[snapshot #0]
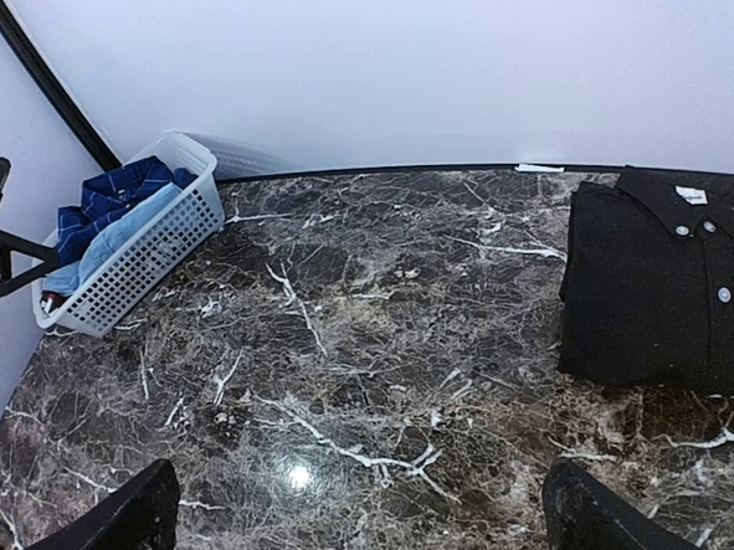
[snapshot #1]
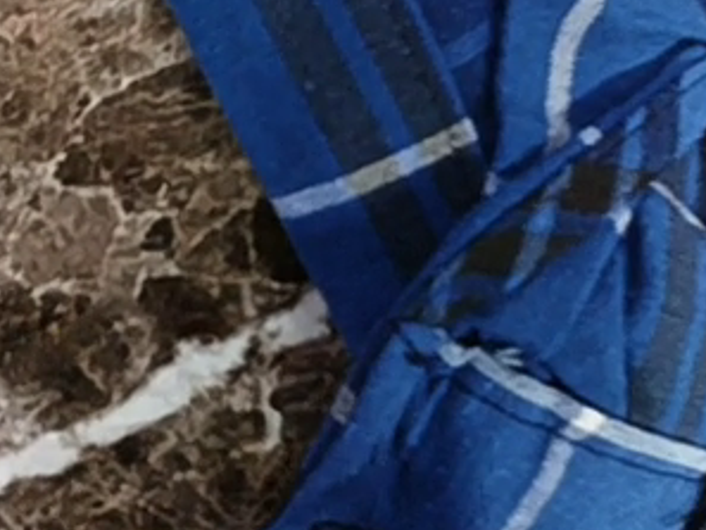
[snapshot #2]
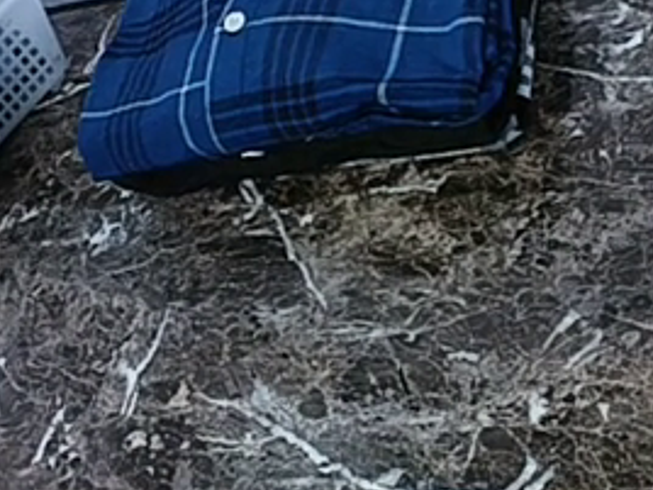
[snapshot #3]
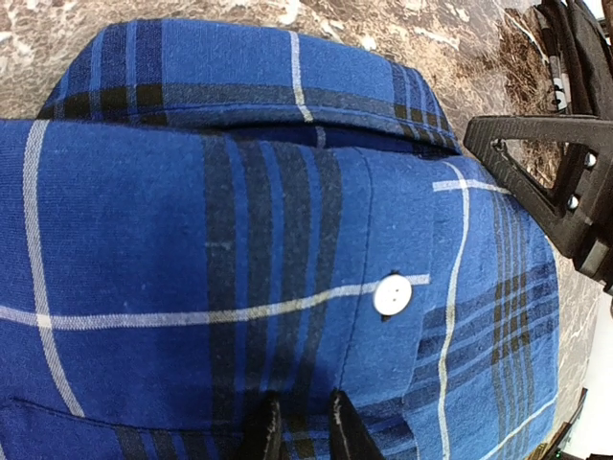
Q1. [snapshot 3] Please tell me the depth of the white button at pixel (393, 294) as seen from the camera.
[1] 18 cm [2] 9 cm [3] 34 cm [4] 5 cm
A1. 2

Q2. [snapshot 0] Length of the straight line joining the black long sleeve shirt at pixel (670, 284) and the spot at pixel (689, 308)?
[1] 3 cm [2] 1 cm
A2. 1

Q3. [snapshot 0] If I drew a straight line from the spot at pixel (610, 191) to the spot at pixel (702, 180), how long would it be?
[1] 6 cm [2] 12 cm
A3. 2

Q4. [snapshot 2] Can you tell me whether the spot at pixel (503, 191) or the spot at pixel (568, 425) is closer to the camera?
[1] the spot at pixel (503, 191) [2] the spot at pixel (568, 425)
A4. 2

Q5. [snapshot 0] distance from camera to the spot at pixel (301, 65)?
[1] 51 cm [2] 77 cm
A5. 1

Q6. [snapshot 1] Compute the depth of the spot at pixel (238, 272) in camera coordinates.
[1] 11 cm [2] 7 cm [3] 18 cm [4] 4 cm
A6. 1

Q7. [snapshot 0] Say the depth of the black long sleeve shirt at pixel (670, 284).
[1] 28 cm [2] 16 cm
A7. 1

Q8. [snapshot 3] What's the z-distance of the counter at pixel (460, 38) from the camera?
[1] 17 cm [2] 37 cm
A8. 1

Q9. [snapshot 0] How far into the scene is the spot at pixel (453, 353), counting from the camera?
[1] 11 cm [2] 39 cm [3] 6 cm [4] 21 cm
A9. 2

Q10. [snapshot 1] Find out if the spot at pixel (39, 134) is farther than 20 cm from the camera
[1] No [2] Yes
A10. 1

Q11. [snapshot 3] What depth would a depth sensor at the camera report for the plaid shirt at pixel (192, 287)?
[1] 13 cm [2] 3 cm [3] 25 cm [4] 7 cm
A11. 4

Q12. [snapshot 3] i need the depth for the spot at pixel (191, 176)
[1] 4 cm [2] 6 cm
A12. 2

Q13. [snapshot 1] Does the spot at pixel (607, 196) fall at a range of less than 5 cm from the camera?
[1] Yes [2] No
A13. 2

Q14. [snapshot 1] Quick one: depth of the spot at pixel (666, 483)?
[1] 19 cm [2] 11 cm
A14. 2

